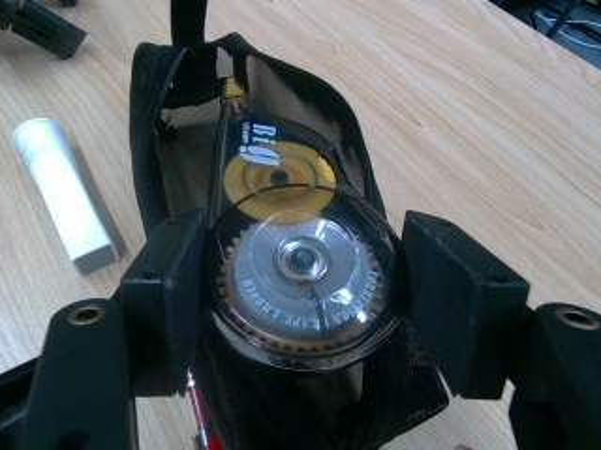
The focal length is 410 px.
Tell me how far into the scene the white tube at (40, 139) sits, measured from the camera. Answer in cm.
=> I'd say 21.1 centimeters.
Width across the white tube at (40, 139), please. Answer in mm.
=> About 19 millimeters across.
